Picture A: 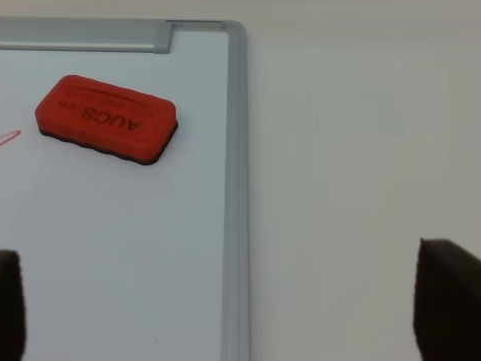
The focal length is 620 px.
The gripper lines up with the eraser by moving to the left.
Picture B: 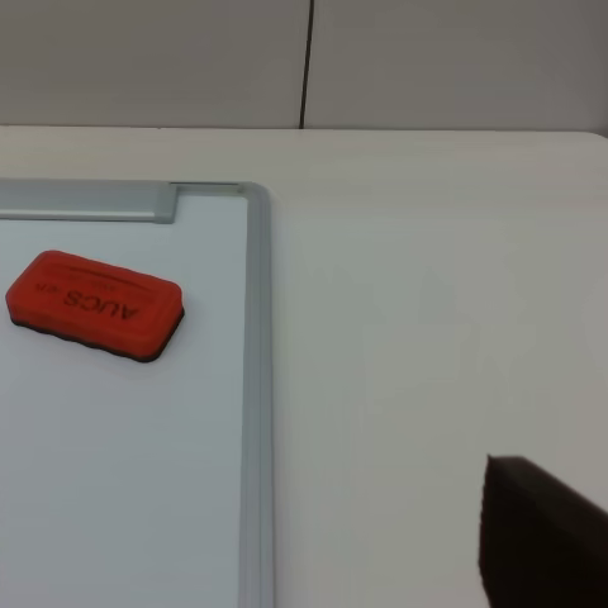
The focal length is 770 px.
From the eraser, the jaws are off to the right as seen in the photo.
